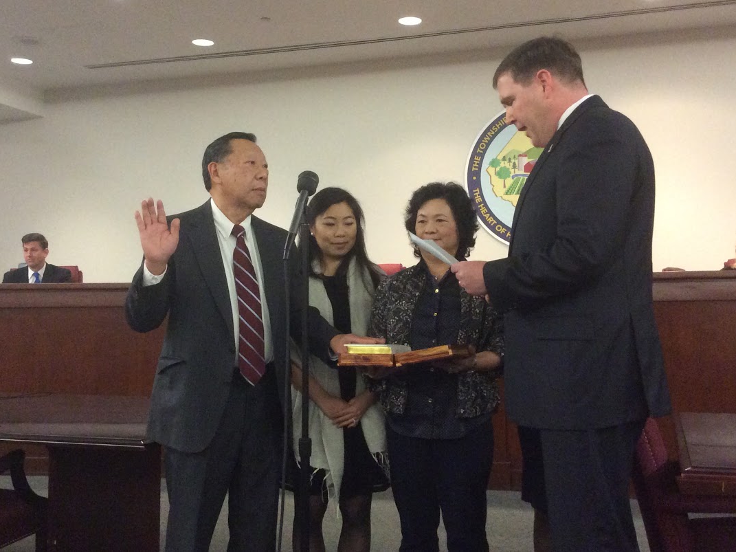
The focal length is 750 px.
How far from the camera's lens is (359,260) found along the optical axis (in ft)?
8.59

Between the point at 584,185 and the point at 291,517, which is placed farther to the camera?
the point at 291,517

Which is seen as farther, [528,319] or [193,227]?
[193,227]

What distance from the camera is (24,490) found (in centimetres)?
262

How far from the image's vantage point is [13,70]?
7.55 m

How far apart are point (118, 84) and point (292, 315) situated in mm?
6718

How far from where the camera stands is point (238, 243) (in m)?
2.15

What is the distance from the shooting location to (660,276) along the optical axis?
145 inches

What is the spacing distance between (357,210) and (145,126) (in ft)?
19.8

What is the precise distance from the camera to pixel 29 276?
6996mm

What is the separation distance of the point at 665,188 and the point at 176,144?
4.87 m

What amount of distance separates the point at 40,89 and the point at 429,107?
439 centimetres

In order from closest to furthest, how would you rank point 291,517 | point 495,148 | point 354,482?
1. point 354,482
2. point 291,517
3. point 495,148

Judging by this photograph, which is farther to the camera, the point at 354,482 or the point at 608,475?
the point at 354,482

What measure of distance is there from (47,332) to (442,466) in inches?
115

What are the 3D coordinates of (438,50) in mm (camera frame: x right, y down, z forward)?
(659, -2118, 7031)

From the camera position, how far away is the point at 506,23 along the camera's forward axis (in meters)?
6.21

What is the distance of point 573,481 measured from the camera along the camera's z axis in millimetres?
1602

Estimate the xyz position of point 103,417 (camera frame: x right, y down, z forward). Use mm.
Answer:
(-847, 453, 2395)

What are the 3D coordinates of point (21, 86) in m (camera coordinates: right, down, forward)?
(-3.72, -2.04, 8.04)

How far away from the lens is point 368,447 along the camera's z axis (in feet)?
7.91

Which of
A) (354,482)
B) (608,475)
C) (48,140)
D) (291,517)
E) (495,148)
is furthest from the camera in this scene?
(48,140)

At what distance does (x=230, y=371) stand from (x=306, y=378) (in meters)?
0.23
